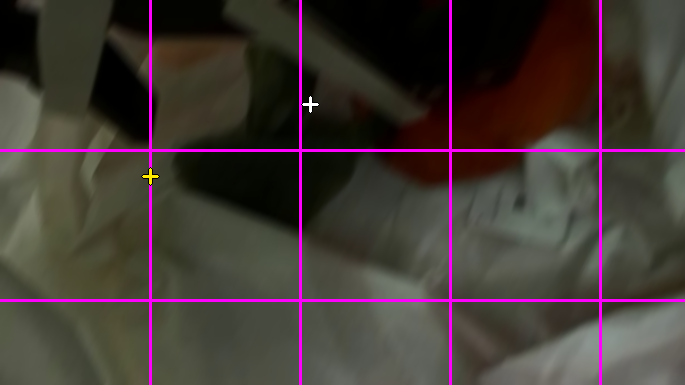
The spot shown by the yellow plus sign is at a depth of 0.190 m.
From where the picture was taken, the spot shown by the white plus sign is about 0.168 m away.
